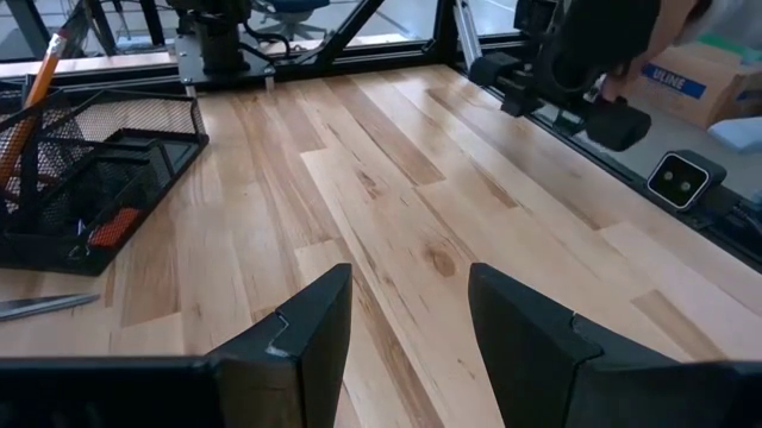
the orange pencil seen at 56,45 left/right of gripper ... Left.
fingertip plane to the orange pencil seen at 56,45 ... 215 mm.
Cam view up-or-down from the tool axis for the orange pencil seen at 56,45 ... Up.
